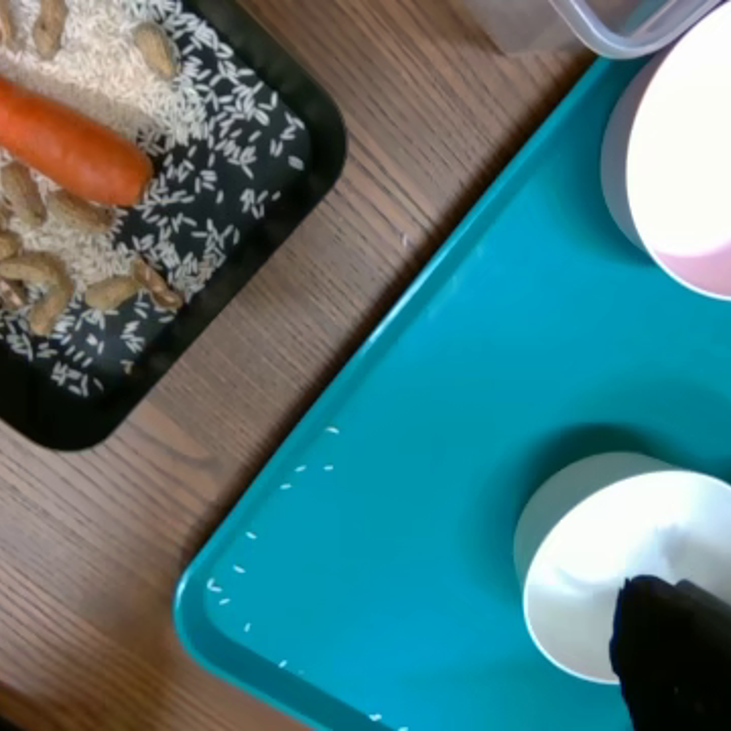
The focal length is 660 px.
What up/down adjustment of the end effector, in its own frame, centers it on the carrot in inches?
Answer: up: 1.2 inches
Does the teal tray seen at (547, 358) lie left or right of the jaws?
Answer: right
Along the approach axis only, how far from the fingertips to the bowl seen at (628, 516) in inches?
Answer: 8.0 inches
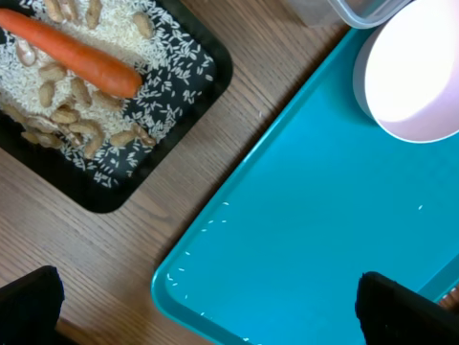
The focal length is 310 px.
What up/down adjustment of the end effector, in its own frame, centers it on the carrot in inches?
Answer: up: 1.5 inches
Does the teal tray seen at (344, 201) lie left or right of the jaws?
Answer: right
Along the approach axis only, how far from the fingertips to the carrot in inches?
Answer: 7.8 inches
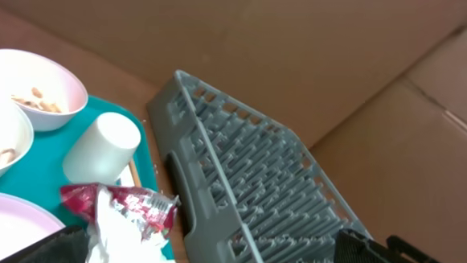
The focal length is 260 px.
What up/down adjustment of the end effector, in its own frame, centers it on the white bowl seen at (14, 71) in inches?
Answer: up: 0.4 inches
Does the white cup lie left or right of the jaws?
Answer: left
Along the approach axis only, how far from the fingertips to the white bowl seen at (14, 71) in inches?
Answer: 11.0 inches
